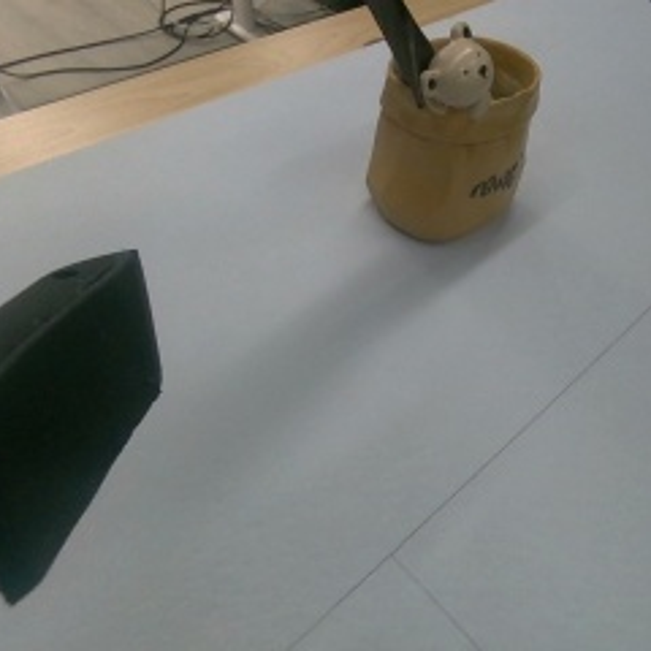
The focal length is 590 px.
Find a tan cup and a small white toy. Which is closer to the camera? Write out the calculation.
Tan cup: pixel (446, 166), depth ≈ 27.8 cm
Small white toy: pixel (457, 74), depth ≈ 23.9 cm
Comparison: 23.9 < 27.8
Closer to the camera: small white toy
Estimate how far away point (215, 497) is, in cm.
21.5
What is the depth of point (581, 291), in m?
0.300
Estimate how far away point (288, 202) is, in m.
0.330
